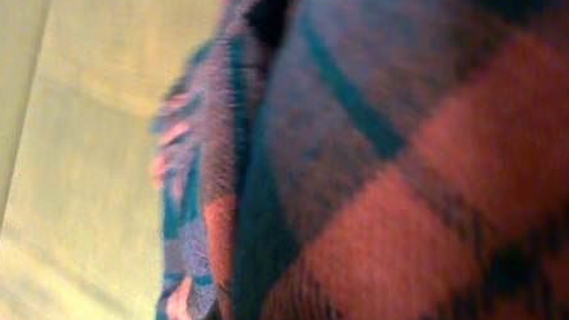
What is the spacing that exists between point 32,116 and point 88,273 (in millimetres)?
191

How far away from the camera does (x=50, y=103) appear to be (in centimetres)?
44.1

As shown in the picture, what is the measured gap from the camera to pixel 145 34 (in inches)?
15.08

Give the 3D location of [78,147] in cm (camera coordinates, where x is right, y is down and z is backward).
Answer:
(-21.6, -1.3, -42.2)

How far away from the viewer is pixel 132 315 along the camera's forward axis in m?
0.39

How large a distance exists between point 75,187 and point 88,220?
0.127 ft

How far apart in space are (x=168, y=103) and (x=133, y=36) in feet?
0.27

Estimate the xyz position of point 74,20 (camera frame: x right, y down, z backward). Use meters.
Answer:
(-0.223, -0.148, -0.425)

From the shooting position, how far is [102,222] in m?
0.41

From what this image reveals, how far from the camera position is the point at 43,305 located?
1.460 feet

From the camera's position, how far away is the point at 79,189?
1.381 ft

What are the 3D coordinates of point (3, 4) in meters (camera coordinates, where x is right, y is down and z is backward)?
(-0.294, -0.163, -0.414)

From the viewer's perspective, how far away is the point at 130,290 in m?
0.39

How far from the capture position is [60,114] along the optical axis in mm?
434

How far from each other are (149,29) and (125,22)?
34mm

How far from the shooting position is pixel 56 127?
0.44 m

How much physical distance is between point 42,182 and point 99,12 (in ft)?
0.65
